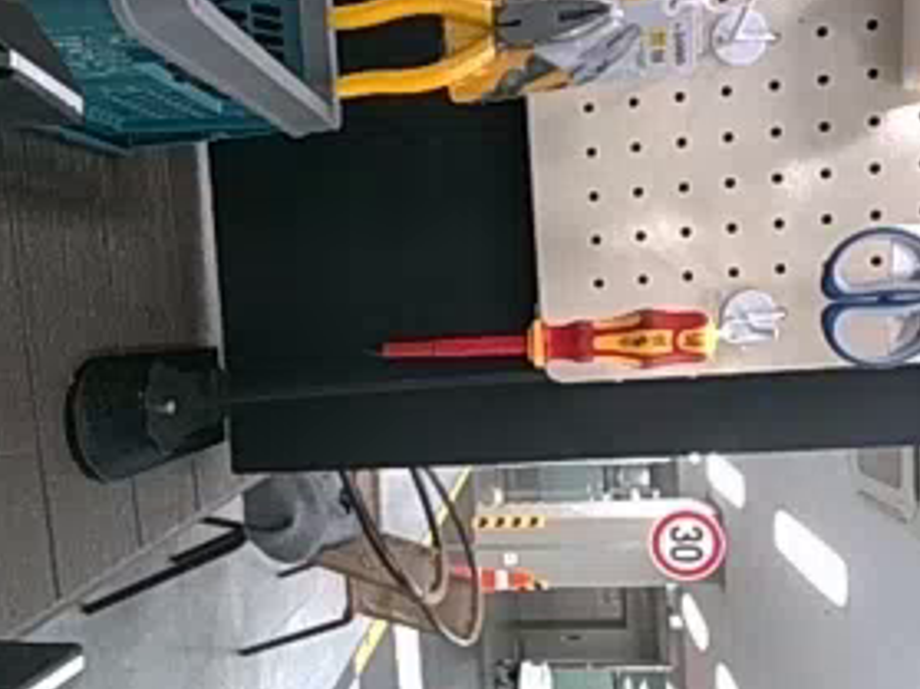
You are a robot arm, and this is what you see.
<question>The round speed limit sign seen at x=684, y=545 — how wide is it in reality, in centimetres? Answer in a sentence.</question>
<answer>It's about 54.9 centimeters across.</answer>
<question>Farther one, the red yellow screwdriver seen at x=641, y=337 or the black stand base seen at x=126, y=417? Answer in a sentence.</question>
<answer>The black stand base is more distant.</answer>
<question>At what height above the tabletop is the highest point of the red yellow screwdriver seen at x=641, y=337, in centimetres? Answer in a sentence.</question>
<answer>Its top is 35.4 centimeters up.</answer>
